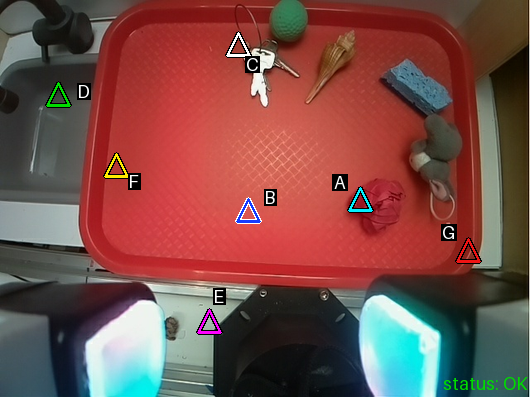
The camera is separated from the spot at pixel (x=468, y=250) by 0.26 m.
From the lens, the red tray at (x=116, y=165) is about 0.29 m away.
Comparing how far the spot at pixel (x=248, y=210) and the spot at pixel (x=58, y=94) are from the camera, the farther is the spot at pixel (x=58, y=94).
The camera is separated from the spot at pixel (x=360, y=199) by 0.26 m.
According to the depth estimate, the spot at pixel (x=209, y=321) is 0.28 m from the camera.
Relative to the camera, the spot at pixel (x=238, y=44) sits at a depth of 0.30 m.
